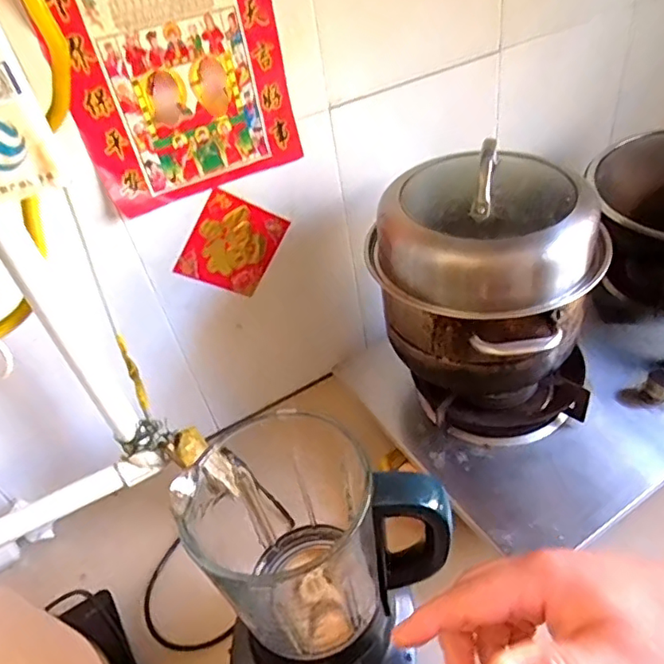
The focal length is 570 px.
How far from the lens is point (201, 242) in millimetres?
771

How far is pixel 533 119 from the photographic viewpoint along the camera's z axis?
1.24 metres

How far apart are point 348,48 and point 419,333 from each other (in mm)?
479

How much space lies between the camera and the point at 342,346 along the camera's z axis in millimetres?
984

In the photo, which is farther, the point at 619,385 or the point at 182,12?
the point at 619,385

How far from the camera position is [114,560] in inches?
31.88

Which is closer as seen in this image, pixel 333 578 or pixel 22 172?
pixel 22 172

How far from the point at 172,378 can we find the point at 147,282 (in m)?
0.16

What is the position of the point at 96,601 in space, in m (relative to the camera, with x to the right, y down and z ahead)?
(-0.274, 0.318, 0.678)

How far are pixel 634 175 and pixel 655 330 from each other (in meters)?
0.26

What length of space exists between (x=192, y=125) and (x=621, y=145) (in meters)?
0.66

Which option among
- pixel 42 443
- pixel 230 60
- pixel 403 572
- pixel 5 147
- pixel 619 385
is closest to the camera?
pixel 5 147

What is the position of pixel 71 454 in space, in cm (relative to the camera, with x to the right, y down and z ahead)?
(-37.4, 17.8, 84.4)

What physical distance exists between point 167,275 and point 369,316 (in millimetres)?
364

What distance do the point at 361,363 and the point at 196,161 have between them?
0.45 meters

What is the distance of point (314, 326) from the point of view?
938 mm

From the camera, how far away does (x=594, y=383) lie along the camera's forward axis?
95.1cm

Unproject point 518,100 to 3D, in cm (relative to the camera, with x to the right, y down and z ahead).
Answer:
(41.4, -50.8, 123.7)

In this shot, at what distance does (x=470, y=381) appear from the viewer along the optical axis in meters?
0.69

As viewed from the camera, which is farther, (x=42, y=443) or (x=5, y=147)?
(x=42, y=443)

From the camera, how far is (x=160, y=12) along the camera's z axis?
61.8 cm

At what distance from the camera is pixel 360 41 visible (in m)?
0.85

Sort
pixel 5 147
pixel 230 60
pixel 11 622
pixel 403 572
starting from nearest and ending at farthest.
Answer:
pixel 5 147
pixel 403 572
pixel 11 622
pixel 230 60
